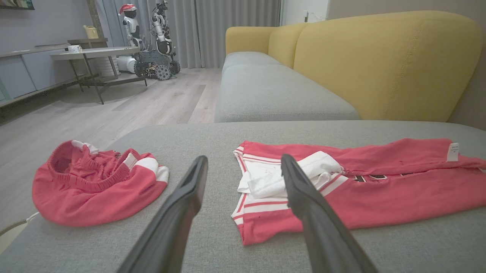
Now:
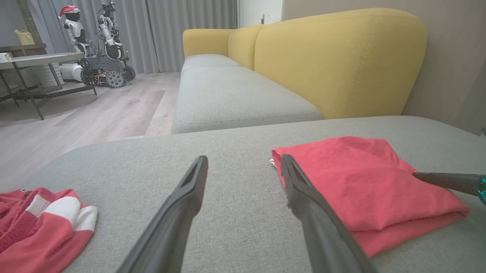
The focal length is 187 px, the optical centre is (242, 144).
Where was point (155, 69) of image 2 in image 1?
[198, 64]
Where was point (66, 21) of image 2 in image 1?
[124, 18]
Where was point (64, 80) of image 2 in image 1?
[120, 71]
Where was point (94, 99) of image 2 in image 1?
[145, 89]
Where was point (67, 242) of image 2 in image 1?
[152, 187]
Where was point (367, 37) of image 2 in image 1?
[414, 40]
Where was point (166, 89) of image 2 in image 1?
[207, 84]
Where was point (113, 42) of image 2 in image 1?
[163, 38]
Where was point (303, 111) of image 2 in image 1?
[340, 111]
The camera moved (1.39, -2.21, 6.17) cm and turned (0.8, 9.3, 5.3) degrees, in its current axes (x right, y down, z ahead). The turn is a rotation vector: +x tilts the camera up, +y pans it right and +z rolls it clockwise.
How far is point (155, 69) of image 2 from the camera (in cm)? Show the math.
In image 1: (198, 64)
Lens distortion: small
Without the rotation = (198, 64) rotated by (-0.8, -9.3, -5.3) degrees = (157, 69)
Disparity in x = 157 − 155 = 2 px, too small to triangulate
Depth ≈ 330.3 cm
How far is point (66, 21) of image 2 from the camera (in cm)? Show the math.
In image 1: (124, 18)
Lens distortion: too large to triangulate
Depth ≈ 241.4 cm
